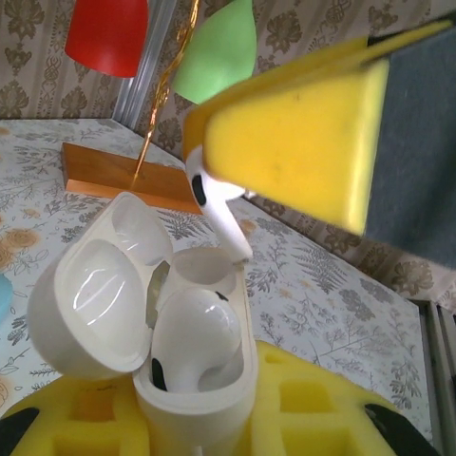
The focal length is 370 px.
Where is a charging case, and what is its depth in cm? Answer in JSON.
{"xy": [97, 299], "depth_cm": 6.2}
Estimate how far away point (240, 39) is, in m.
0.382
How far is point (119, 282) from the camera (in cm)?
7.0
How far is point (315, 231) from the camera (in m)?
0.726
